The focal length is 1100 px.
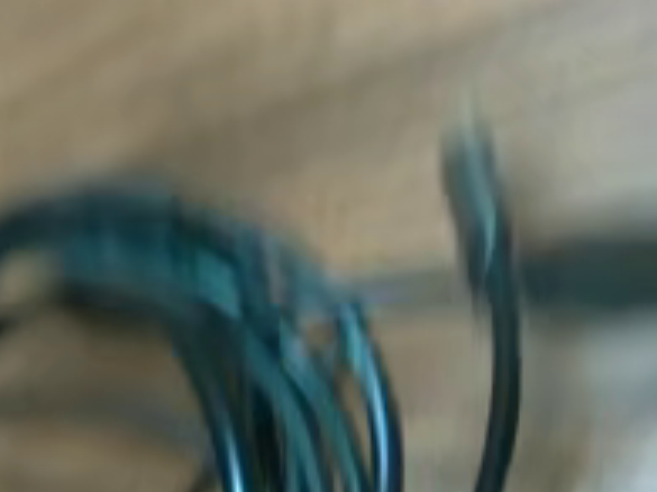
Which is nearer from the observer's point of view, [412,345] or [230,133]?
[412,345]

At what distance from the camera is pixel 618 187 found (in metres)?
0.238

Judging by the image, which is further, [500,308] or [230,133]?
[230,133]

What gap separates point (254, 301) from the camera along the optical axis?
16.7cm

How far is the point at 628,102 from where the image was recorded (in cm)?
24.3

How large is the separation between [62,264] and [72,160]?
0.137 meters

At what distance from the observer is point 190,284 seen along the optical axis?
0.559ft

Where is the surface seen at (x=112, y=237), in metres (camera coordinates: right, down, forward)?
(-0.036, -0.001, 0.179)

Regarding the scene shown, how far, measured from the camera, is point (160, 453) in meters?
0.269

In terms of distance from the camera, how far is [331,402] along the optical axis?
0.162 metres

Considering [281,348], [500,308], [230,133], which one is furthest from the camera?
[230,133]

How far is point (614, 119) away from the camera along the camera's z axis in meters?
0.242

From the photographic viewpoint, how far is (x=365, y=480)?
16.3 centimetres

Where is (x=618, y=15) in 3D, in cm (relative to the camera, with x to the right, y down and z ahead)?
(6.0, -4.8, 25.0)

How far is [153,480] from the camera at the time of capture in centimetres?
26.8

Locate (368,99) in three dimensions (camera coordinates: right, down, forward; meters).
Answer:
(0.008, -0.035, 0.273)

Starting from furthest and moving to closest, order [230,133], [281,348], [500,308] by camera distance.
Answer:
1. [230,133]
2. [500,308]
3. [281,348]

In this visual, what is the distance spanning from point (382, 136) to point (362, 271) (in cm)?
3.3

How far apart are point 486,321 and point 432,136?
0.047 meters

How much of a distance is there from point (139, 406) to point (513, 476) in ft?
0.324

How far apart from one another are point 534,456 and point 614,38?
0.090 metres
